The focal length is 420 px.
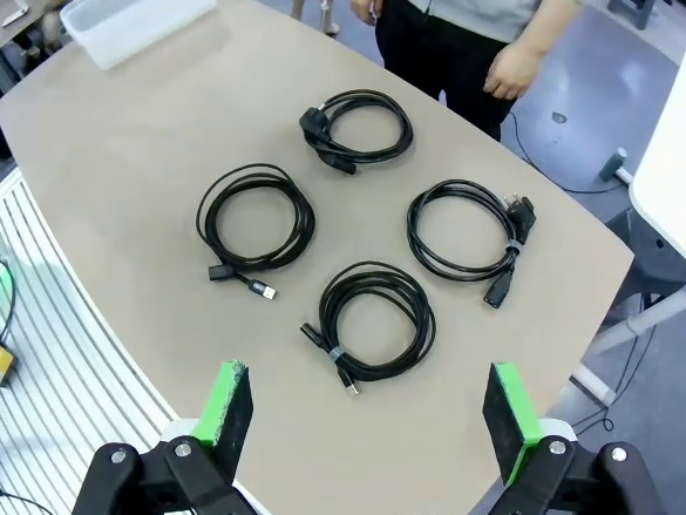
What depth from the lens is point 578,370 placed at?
1296 mm

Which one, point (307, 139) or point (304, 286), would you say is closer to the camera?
point (304, 286)

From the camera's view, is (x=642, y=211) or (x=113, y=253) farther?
(x=642, y=211)

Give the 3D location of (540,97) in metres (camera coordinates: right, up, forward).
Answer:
(0.988, 0.812, 1.879)

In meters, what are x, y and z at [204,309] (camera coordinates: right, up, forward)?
(-0.174, -0.064, 0.511)

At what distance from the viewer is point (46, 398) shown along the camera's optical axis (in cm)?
59.1

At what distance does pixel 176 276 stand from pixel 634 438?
1.596 metres

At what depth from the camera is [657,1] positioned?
255.6 centimetres

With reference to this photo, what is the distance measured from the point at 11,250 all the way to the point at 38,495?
0.504 meters

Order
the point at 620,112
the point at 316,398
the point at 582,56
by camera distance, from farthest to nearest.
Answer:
the point at 582,56
the point at 620,112
the point at 316,398

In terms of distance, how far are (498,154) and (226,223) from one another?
0.417m

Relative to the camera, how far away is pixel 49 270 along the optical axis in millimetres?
694

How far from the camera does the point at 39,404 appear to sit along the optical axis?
1.920ft

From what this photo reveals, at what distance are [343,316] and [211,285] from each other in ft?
0.566

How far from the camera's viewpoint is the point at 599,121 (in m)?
1.822

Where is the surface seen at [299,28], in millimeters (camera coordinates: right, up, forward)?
(-87, 448, 745)

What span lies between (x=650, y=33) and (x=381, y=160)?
3238mm

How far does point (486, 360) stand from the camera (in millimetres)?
482

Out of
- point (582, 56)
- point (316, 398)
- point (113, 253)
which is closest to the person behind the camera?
point (316, 398)

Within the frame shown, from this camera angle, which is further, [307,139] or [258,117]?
[258,117]

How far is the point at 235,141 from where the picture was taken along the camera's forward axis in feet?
2.042

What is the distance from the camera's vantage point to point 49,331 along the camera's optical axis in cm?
64.2

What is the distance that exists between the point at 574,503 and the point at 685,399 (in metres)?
1.832
